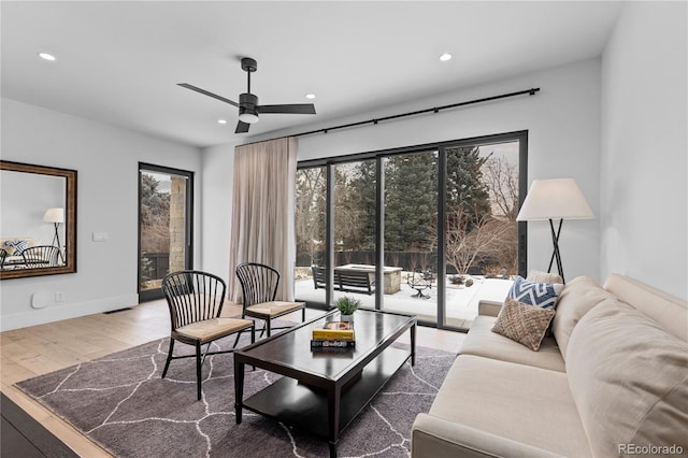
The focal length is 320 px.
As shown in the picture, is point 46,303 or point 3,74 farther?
point 46,303

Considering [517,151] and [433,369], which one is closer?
[433,369]

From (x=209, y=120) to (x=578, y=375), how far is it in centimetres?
485

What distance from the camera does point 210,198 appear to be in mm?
5961

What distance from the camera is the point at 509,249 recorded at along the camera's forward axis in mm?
3439

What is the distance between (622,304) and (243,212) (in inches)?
188

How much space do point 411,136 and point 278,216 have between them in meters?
2.24

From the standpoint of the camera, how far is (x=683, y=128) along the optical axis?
1.46 m

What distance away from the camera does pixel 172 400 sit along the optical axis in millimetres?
2234

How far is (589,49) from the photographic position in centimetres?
281

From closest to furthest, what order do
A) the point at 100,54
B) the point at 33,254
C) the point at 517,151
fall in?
the point at 100,54 → the point at 517,151 → the point at 33,254

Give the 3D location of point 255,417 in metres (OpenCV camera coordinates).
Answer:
(-0.56, 1.19, 2.02)

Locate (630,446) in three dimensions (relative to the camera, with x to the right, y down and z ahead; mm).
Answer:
(758, 576, 850)

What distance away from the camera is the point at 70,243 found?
4293 mm

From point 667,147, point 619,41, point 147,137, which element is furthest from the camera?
point 147,137

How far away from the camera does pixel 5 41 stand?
104 inches

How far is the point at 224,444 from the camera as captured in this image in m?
1.78

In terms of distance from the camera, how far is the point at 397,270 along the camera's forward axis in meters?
4.15

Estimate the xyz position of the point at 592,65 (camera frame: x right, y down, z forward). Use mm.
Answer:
(2285, -1505, 2951)

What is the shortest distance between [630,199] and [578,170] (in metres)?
0.98

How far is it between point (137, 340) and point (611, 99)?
16.5 feet

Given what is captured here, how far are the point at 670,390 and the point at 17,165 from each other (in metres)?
5.78

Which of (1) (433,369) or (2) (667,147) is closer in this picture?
(2) (667,147)
